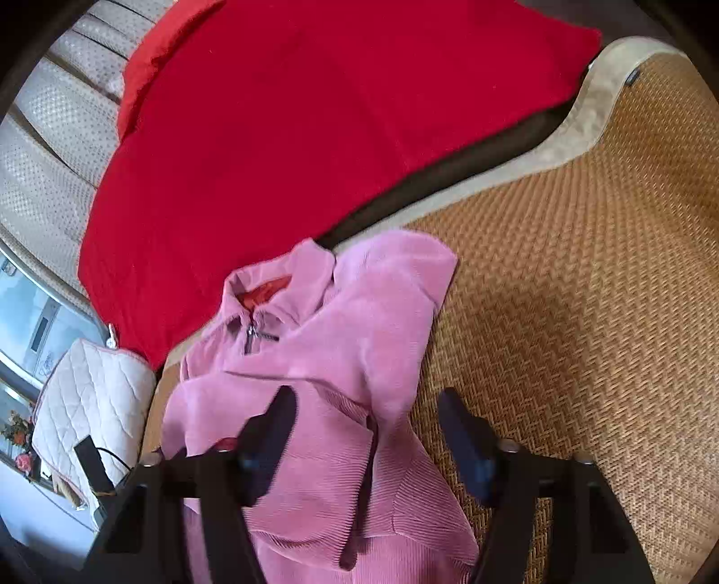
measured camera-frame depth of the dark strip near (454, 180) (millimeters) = 268
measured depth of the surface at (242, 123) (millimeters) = 288
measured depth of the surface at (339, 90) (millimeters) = 241
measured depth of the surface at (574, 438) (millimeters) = 95
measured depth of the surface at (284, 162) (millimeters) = 302
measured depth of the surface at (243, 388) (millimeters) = 227
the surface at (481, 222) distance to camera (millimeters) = 209
